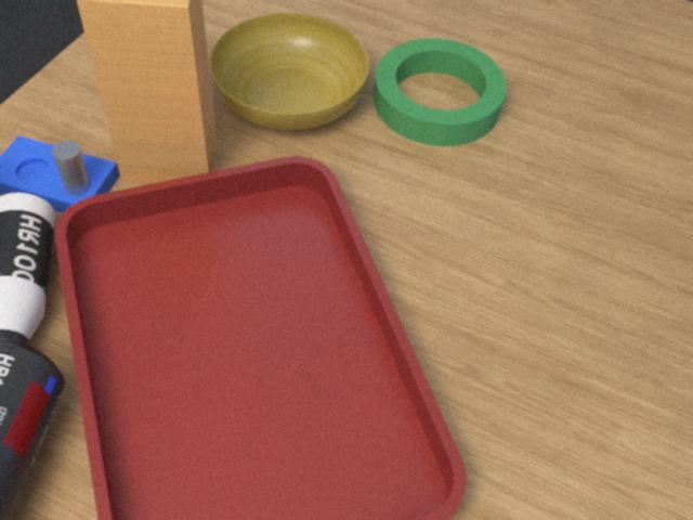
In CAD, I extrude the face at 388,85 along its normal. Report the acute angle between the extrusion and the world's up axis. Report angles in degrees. 0
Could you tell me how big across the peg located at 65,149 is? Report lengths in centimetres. 2
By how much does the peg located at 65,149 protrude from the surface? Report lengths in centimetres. 4
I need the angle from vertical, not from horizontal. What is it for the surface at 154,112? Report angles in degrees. 0
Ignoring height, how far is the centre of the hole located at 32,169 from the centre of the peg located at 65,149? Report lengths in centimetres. 4
